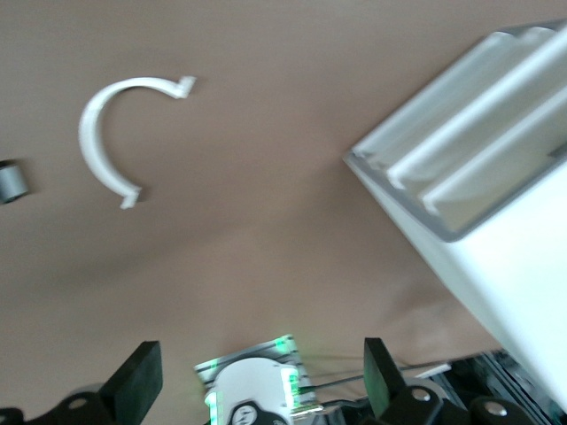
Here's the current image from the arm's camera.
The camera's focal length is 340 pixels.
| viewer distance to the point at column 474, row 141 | 0.376 m. |
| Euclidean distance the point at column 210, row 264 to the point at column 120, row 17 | 0.361 m. |
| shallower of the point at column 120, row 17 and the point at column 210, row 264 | The point at column 120, row 17. |
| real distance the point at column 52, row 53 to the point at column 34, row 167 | 0.151 m. |
